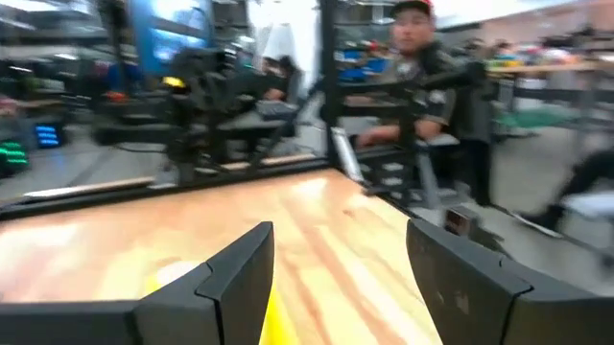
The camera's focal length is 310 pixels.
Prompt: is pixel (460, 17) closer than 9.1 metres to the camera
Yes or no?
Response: Yes.

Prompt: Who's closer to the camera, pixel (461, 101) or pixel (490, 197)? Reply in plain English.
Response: Of the two, pixel (461, 101) and pixel (490, 197), the one nearest the camera is pixel (461, 101).

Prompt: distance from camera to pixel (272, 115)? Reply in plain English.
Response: Pixel (272, 115) is at a depth of 1.25 metres.

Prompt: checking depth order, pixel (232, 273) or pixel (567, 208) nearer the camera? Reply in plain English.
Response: Between pixel (567, 208) and pixel (232, 273), the nearer to the camera turns out to be pixel (232, 273).

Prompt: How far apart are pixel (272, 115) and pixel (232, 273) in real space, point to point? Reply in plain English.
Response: A string stretched from pixel (272, 115) to pixel (232, 273) would measure 1.22 metres.

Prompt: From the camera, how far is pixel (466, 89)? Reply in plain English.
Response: From the viewpoint of this photo, pixel (466, 89) is 0.81 metres away.

